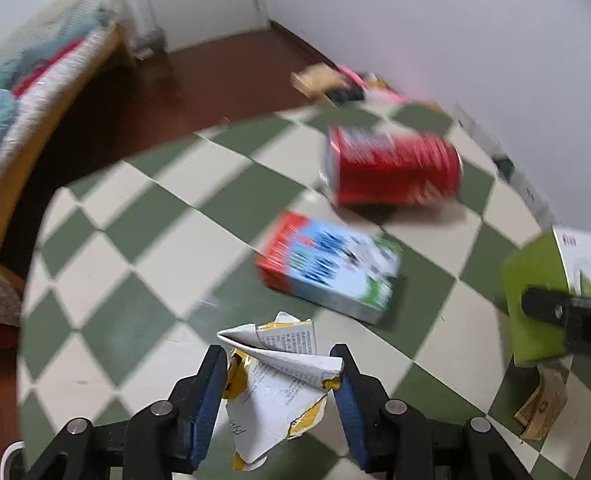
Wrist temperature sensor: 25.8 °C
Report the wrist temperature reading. 25.8 °C
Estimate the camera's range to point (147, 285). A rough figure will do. 9 inches
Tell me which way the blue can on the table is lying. The can lying on its side is red, not blue.
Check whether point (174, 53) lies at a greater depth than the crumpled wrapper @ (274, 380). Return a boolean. True
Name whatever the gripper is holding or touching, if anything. A crumpled white and yellow wrapper
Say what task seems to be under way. Picking up a crumpled wrapper
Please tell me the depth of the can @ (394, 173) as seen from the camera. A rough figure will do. 8 inches
